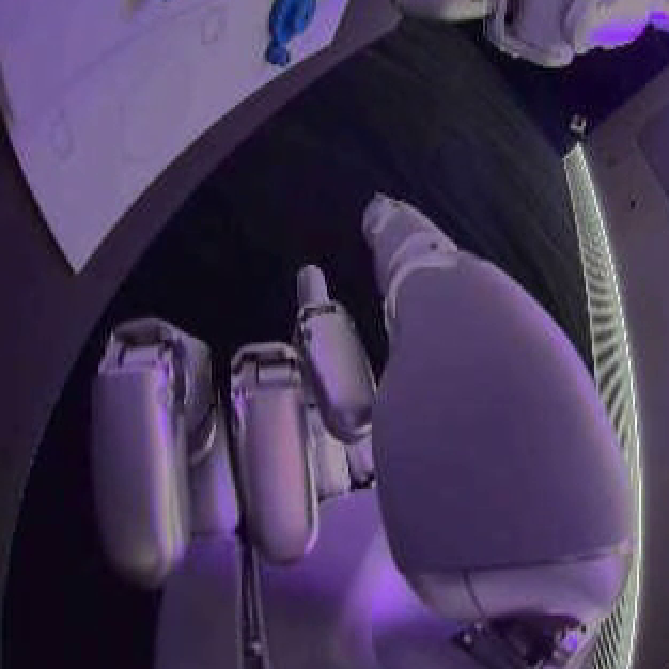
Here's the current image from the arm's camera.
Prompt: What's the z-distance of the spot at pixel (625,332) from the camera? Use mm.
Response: 1060 mm.

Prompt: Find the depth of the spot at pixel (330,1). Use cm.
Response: 25.9 cm.

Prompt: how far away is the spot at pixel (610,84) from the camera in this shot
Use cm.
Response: 140.9 cm.

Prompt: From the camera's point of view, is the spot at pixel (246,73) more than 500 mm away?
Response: No.

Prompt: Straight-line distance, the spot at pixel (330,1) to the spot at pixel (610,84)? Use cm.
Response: 310.5 cm.

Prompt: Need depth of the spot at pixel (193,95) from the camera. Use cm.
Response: 18.9 cm.

